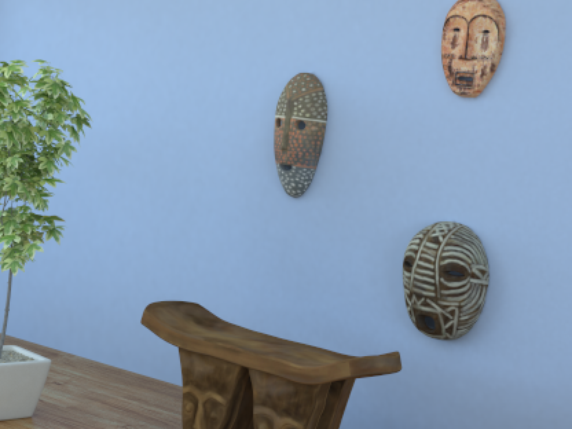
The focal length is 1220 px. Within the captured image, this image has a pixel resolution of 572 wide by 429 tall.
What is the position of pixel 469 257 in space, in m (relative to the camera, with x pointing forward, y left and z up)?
(4.65, -0.70, -0.16)

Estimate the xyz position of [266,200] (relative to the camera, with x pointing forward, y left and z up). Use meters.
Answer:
(5.35, 0.09, 0.06)

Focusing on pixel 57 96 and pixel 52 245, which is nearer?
pixel 57 96

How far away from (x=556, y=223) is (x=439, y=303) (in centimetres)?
53

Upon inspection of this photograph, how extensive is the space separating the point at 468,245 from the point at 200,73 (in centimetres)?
161

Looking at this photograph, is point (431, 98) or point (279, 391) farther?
point (431, 98)

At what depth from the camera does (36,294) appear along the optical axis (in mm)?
6231

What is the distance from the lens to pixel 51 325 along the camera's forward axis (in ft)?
20.2

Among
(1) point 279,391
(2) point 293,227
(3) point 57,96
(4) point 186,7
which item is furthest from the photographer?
(4) point 186,7

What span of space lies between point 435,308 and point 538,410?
53 centimetres

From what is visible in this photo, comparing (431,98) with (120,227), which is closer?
(431,98)

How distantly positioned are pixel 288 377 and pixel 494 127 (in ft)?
4.13

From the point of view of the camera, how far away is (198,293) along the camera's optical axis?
558 centimetres

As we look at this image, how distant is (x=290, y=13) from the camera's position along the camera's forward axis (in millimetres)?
5259

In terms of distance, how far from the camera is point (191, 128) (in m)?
5.61

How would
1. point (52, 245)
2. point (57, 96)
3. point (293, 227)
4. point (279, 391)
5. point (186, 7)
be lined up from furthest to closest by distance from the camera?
point (52, 245) > point (186, 7) > point (293, 227) > point (57, 96) > point (279, 391)

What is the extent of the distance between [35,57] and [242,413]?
8.07 feet

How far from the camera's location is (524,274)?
4.62 metres

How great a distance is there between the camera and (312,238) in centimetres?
520

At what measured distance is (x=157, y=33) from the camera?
5.73 metres

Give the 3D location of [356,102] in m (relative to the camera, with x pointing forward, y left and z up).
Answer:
(5.06, -0.30, 0.47)

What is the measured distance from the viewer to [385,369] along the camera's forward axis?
423 centimetres

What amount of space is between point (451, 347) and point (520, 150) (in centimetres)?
82
